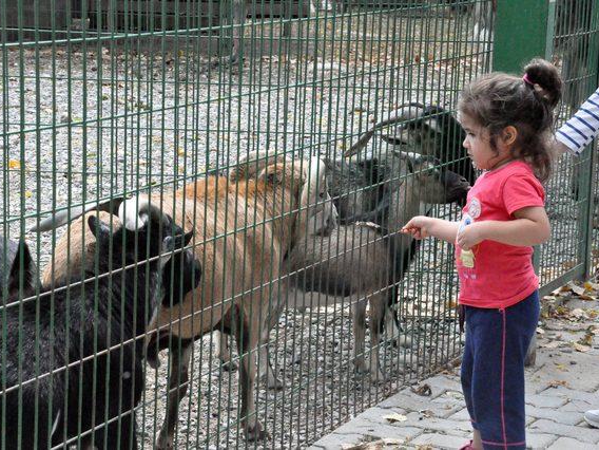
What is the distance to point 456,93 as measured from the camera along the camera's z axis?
9.31 meters

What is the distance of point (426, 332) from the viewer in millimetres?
9948

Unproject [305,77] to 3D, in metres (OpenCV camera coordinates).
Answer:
(0.03, -0.63, 7.00)

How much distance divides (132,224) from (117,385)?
1.96 feet

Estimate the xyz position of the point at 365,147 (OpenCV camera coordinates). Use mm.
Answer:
(339, -399, 8357)

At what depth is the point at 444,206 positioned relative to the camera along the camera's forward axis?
9.77 meters

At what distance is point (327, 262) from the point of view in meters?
8.03

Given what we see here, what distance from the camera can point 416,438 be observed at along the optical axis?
8170 millimetres

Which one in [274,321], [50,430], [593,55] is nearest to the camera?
[50,430]

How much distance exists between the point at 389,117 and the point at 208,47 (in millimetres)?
2654

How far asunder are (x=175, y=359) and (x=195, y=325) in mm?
398

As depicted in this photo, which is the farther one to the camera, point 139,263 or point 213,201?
point 213,201

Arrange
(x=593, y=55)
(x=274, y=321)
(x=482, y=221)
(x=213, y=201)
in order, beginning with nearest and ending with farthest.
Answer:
(x=482, y=221) < (x=213, y=201) < (x=274, y=321) < (x=593, y=55)

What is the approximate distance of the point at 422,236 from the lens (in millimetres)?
6973

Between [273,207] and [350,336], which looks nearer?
[273,207]

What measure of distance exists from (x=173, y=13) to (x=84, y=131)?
4.36 feet

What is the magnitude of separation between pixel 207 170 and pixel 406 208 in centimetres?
349

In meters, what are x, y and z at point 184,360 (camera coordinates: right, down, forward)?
(-0.54, 0.63, 7.61)

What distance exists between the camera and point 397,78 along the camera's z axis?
8488 mm

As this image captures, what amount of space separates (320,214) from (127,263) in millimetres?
2310

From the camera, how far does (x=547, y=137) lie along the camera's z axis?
6792 mm

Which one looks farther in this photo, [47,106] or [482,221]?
[47,106]

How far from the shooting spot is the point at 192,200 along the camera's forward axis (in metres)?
7.60
